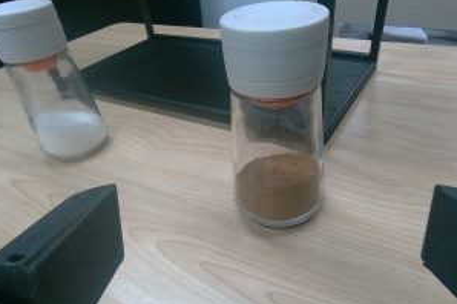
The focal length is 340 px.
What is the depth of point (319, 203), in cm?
21.4
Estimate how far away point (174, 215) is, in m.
0.23
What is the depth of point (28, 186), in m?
0.28
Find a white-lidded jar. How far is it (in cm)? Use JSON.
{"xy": [19, 25], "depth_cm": 22.1}
